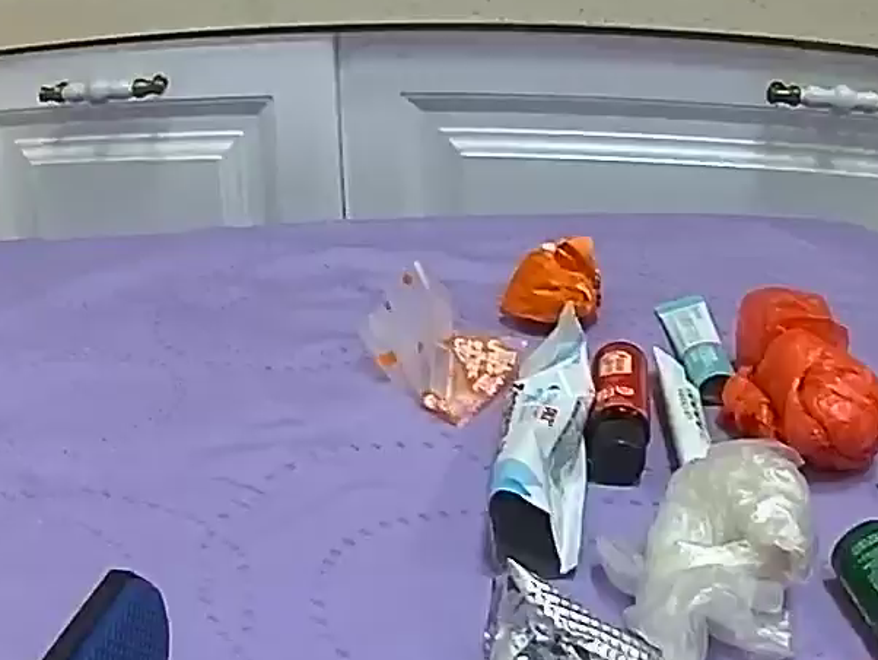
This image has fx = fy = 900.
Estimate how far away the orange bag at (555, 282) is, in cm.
43.6
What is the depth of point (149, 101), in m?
0.67
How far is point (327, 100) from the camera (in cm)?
67.3
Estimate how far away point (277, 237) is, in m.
0.55
